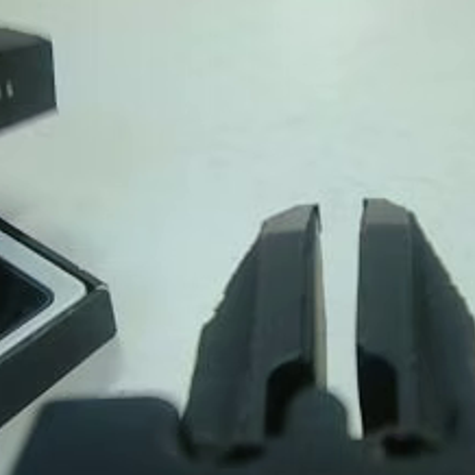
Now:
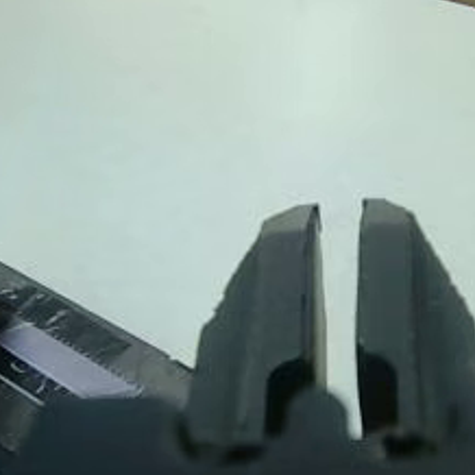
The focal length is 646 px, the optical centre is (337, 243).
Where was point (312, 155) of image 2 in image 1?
[285, 57]
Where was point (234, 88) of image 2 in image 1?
out of view
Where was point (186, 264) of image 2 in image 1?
[129, 161]
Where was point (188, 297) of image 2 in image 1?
[127, 195]
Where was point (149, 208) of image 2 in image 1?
[95, 102]
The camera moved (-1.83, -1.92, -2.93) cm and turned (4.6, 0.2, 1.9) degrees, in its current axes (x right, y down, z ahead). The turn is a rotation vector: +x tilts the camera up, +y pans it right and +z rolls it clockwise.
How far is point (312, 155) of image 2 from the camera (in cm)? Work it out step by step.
In image 1: (285, 57)
Lens distortion: small
Without the rotation = (285, 57) rotated by (-4.6, -0.2, -1.9) degrees = (279, 114)
Shift in y = 114 - 155 = -41 px
Pixels from centre = 114 - 243 = -129 px
Depth = (focal length * move down - pixels from centre * move ahead) / shift = (646 * (-1.92) - (-129) * (-2.93)) / (-41) = (-1240.32 - 377.97) / (-41) = -1618.29 / (-41) = 39.5 cm
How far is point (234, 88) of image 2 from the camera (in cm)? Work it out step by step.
In image 1: out of view, so can't triangulate
Estimated depth ~ 47.0 cm
